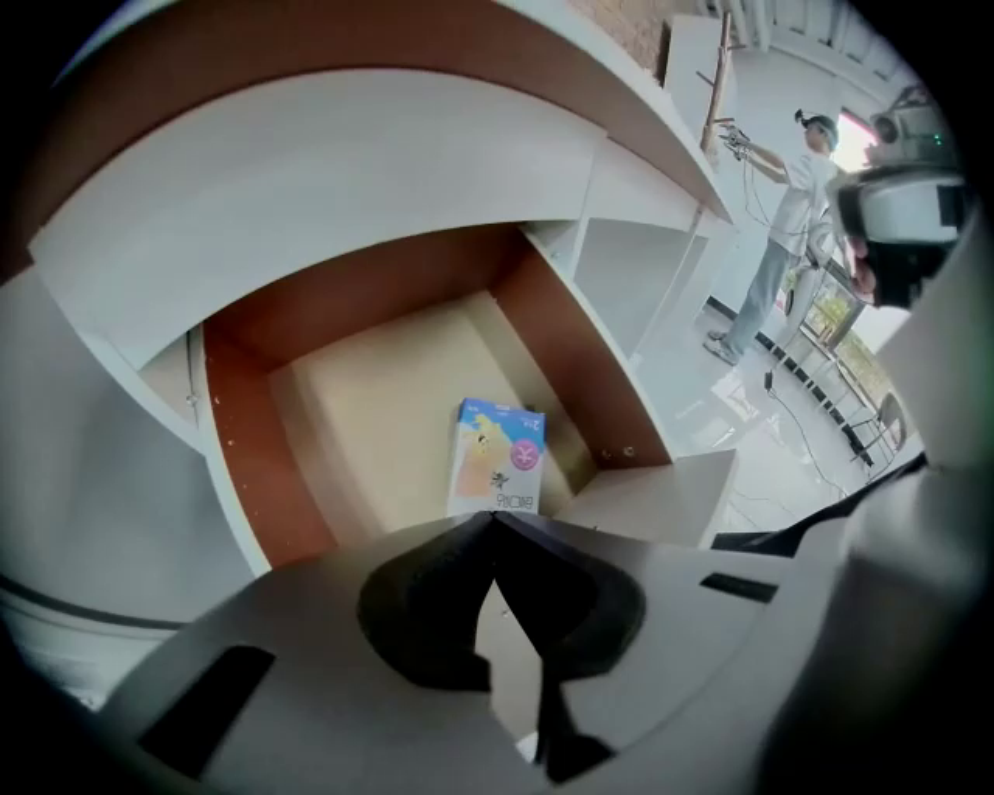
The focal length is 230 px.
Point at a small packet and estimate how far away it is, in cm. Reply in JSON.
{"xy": [500, 455], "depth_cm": 21.2}
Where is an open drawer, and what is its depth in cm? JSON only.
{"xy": [375, 420], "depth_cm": 20.3}
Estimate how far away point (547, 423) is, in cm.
26.0
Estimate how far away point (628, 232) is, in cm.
50.7
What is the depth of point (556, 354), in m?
0.245
